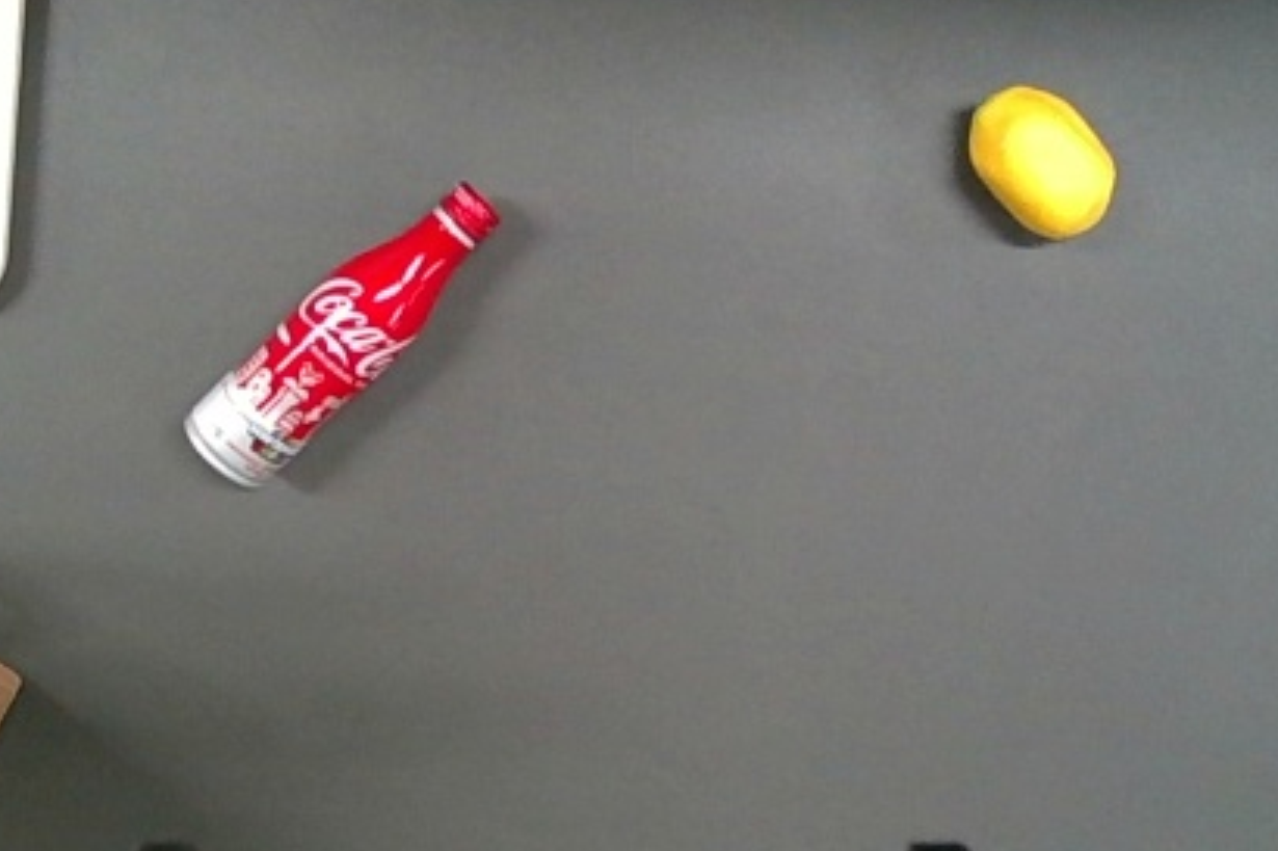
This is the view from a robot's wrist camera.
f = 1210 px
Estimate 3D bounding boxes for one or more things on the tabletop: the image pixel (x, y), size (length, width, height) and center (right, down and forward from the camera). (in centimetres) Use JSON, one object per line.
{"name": "yellow lemon", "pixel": [1033, 151], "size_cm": [8.0, 5.5, 4.0], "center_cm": [20.0, -13.1, 60.8]}
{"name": "red Coca-Cola bottle", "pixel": [260, 416], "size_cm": [18.9, 5.1, 5.4], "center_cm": [-14.5, -4.6, 60.6]}

